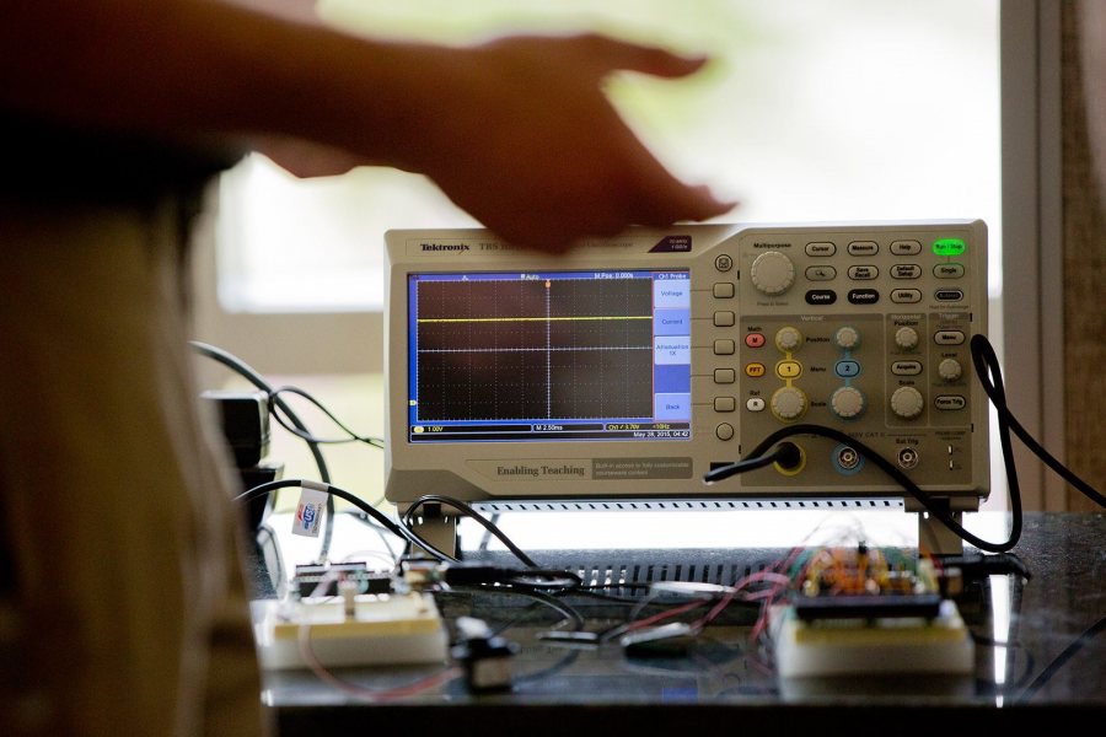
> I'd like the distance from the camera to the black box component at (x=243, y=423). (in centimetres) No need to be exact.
107 centimetres.
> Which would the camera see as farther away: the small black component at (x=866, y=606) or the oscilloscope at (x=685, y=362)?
The oscilloscope.
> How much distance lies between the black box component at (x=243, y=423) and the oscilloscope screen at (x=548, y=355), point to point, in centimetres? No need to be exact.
23 centimetres.
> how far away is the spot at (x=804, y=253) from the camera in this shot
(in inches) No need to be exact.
37 inches.
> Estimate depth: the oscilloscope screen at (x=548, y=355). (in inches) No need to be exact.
37 inches.
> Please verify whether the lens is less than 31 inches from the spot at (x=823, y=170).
No.
